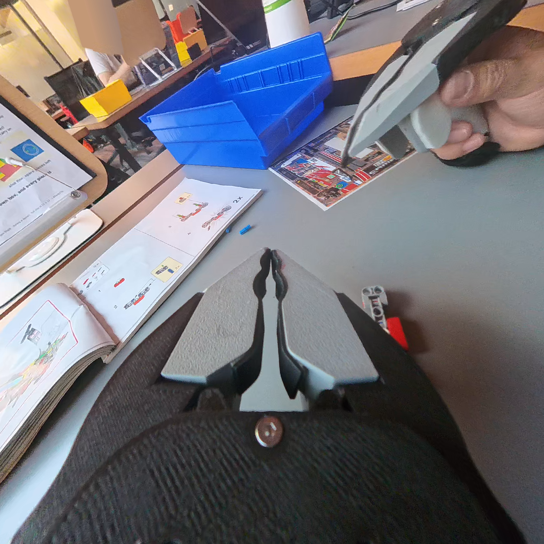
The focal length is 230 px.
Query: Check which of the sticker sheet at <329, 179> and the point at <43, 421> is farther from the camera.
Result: My answer is the sticker sheet at <329, 179>.
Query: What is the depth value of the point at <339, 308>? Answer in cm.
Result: About 8.8 centimeters.
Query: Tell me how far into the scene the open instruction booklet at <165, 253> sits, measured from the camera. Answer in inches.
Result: 12.1 inches, roughly.
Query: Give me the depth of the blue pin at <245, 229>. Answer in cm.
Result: Roughly 27.9 centimeters from the viewpoint.
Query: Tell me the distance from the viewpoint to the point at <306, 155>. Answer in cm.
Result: I'd say 34.7 centimeters.
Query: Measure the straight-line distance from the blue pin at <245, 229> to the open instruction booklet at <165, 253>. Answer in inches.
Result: Around 4.6 inches, point to point.
